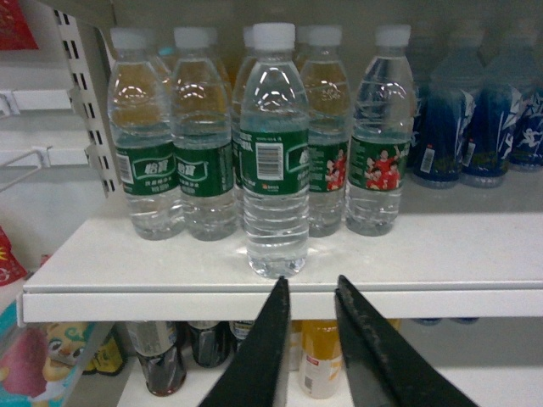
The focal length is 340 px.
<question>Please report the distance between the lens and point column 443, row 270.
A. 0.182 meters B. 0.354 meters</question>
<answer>B. 0.354 meters</answer>
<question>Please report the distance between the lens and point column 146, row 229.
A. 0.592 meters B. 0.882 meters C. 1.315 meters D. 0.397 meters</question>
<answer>D. 0.397 meters</answer>
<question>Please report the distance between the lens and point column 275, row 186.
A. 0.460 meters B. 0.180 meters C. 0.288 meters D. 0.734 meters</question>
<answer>C. 0.288 meters</answer>
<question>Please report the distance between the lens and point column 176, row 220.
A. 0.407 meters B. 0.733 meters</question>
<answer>A. 0.407 meters</answer>
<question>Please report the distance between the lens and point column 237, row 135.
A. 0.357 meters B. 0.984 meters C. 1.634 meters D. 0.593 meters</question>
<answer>A. 0.357 meters</answer>
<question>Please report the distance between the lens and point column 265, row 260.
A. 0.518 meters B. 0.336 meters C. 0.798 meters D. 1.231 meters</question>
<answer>B. 0.336 meters</answer>
